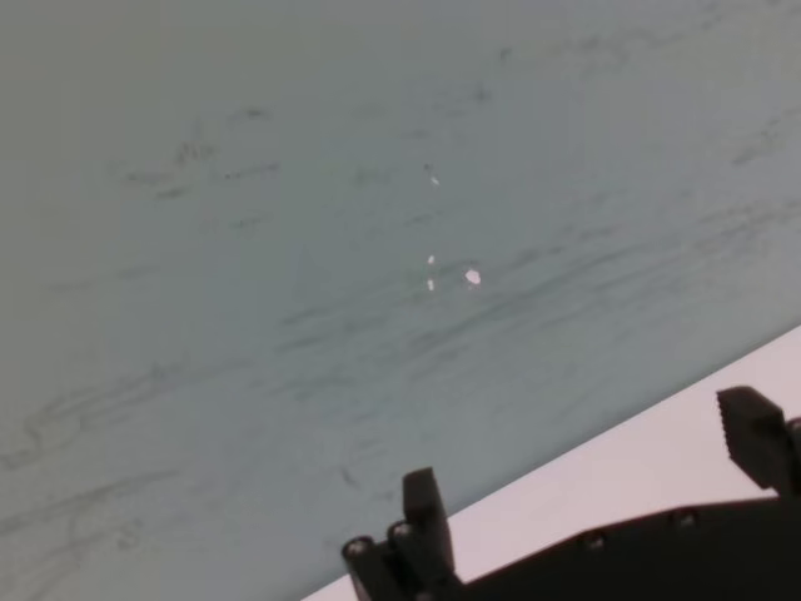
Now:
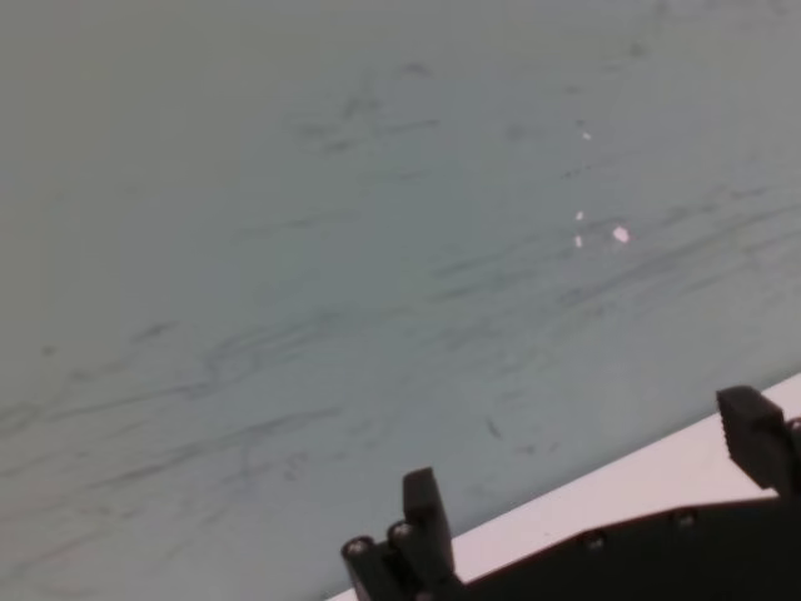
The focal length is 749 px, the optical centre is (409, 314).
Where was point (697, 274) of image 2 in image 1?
[549, 314]
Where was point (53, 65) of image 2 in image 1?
out of view
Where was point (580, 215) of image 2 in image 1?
[431, 259]
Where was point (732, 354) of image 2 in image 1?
[587, 391]
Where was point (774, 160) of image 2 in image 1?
[619, 202]
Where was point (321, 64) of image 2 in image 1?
[145, 109]
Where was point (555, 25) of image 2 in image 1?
[396, 71]
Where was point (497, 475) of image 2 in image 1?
[354, 526]
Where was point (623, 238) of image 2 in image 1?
[476, 280]
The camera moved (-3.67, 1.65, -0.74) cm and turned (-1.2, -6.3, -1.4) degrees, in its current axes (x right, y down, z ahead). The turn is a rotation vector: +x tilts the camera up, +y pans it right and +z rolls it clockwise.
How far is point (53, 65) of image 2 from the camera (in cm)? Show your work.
Match in image 1: out of view, so can't triangulate
Depth ≈ 32.2 cm
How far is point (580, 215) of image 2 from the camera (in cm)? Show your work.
Match in image 1: (431, 259)
Lens distortion: small
Corrected for the turn = (431, 259) rotated by (1.2, 6.3, 1.4) degrees = (516, 244)
Disparity in x = 516 - 580 = -64 px
Pixels from centre = 516 - 409 = 107 px
Depth = (focal length × move right - pixels from centre × move ahead) / disparity = (749 × (-3.67) - 107 × (-0.74)) / (-64) = (-2748.83 - (-79.18)) / (-64) = -2669.65 / (-64) = 41.7 cm
